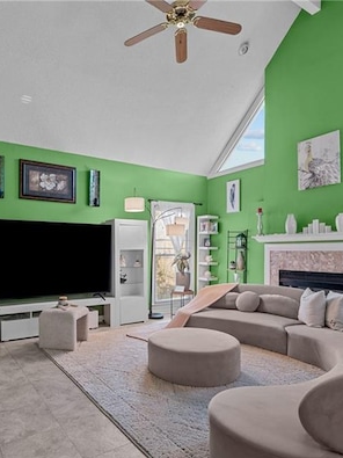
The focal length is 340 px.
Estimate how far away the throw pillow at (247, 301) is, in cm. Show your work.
Endpoints: (235, 301), (260, 301)
Physical span ≈ 33.6 cm
Span in pixels = 260 - 235 = 25 px
Depth = focal length · physical span / span in pixels = 340 · 33.6 / 25 = 457.0 cm
